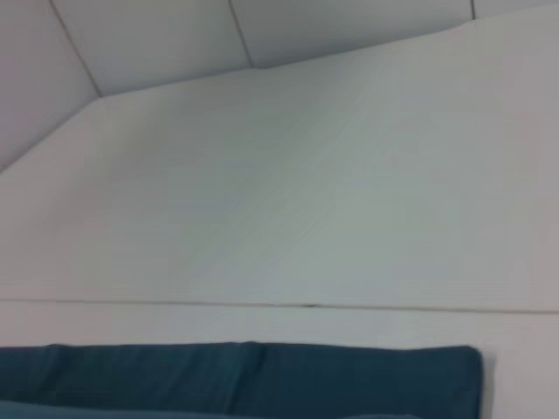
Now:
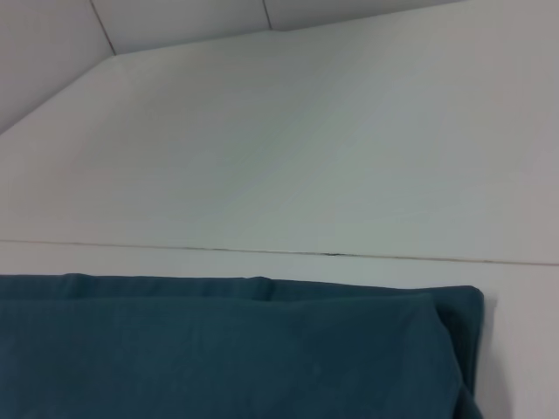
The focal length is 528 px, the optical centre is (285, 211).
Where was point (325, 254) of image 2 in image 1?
[315, 312]
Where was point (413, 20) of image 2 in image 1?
[392, 51]
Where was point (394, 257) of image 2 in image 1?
[386, 313]
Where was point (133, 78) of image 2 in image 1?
[115, 124]
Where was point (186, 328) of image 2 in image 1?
[174, 404]
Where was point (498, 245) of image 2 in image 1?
[493, 296]
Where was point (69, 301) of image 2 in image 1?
[53, 376]
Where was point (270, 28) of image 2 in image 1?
[250, 65]
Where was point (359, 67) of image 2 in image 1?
[340, 103]
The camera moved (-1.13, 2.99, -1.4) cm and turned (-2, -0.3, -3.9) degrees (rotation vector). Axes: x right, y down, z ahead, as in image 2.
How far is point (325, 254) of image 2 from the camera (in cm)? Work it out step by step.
In image 1: (315, 312)
Lens distortion: small
With the camera's turn undone = (315, 312) rotated by (2, 0.3, 3.9) degrees = (311, 295)
Shift in y = 295 - 254 = 41 px
Pixels from centre = 295 - 211 = 84 px
Depth = (focal length · move down - pixels from centre · move ahead) / shift = (528 · 2.99 - 84 · (-1.4)) / 41 = (1578.72 - (-117.6)) / 41 = 1696.32 / 41 = 41.4 cm
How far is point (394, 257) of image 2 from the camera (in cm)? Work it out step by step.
In image 1: (386, 313)
Lens distortion: small
With the camera's turn undone = (386, 313) rotated by (2, 0.3, 3.9) degrees = (382, 301)
Shift in y = 301 - 257 = 44 px
Pixels from centre = 301 - 211 = 90 px
Depth = (focal length · move down - pixels from centre · move ahead) / shift = (528 · 2.99 - 90 · (-1.4)) / 44 = (1578.72 - (-126)) / 44 = 1704.72 / 44 = 38.7 cm
